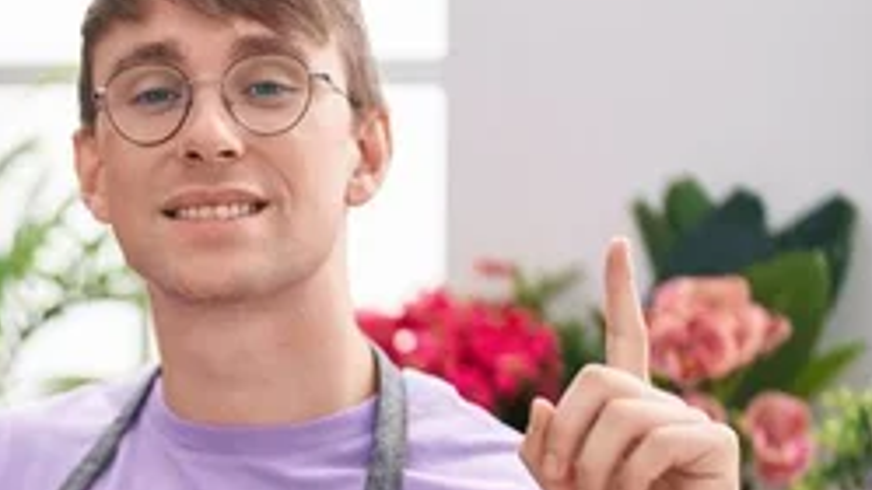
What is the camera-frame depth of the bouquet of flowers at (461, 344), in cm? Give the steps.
Edge pixels: (364, 330), (586, 330)
Physical size across the line of sight ≈ 24.2 cm
Size in the image = 586 - 364 = 222 px
Focal length ≈ 2540 px
Distance = focal length * physical size / size in the image = 2540 * 24.2 / 222 = 276.9 cm
